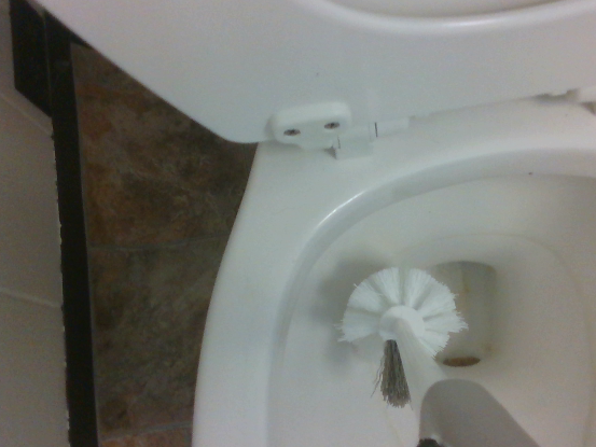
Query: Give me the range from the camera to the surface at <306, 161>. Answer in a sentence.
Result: The camera depth at the surface at <306, 161> is 14.7in.
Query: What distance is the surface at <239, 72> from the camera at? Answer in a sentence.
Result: The depth of the surface at <239, 72> is 11.0in.
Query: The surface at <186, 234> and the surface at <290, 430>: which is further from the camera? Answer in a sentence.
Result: Ranking the surface at <186, 234> and the surface at <290, 430> by depth, the farther comes out as the surface at <186, 234>.
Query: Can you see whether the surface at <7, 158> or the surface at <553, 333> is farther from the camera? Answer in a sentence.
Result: Between the surface at <7, 158> and the surface at <553, 333>, the greater distance from the camera belongs to the surface at <7, 158>.
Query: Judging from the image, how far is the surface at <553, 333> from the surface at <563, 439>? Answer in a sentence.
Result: The straight-line distance between the surface at <553, 333> and the surface at <563, 439> is 3.2in.
